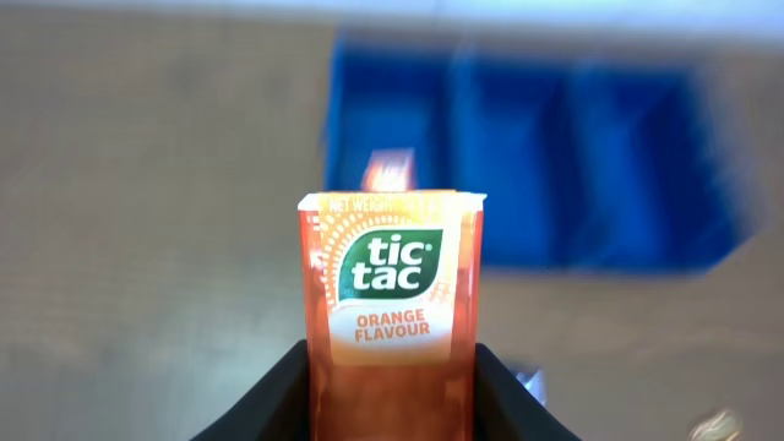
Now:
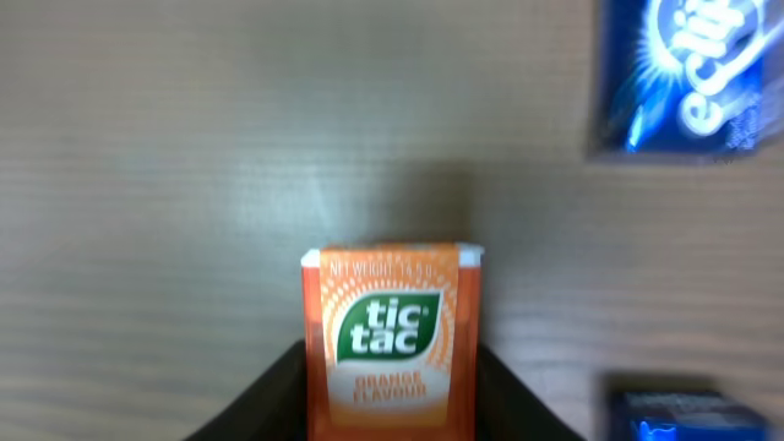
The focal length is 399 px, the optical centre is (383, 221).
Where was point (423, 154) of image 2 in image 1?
out of view
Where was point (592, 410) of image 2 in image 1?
out of view
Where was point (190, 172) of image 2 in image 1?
out of view
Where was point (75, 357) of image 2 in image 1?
out of view
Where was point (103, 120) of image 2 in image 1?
out of view
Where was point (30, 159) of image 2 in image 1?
out of view
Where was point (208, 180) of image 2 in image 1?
out of view
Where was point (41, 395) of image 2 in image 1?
out of view
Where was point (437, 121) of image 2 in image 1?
out of view
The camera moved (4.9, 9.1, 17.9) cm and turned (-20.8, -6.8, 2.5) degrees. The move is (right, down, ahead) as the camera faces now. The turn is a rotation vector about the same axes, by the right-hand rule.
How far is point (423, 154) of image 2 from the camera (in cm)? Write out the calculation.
Same point in image 1: out of view, so can't triangulate
Depth ≈ 13.3 cm
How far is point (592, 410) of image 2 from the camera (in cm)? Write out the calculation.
Same point in image 1: out of view, so can't triangulate
Depth ≈ 13.1 cm
